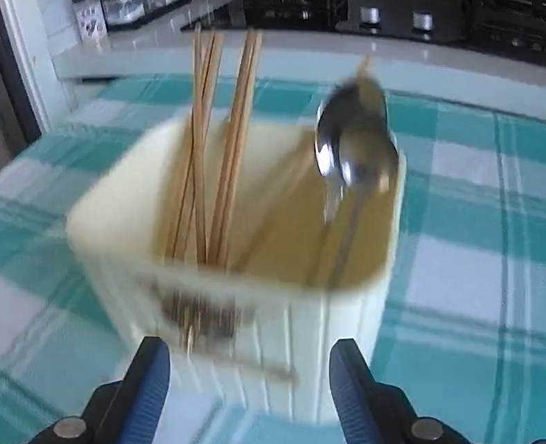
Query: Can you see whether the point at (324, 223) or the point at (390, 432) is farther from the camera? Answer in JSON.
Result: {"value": "point at (324, 223)"}
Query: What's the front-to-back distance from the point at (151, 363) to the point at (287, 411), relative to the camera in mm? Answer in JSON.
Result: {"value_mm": 133}
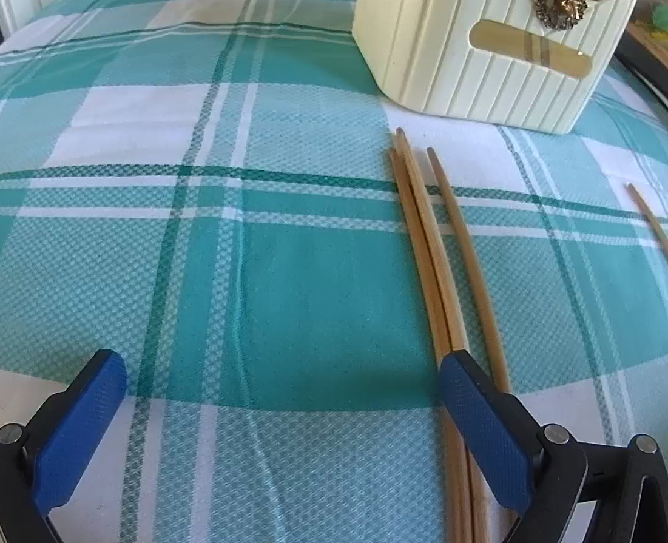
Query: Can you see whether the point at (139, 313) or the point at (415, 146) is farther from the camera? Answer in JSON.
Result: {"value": "point at (415, 146)"}
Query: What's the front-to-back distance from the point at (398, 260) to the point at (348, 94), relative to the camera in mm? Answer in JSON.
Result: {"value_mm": 54}
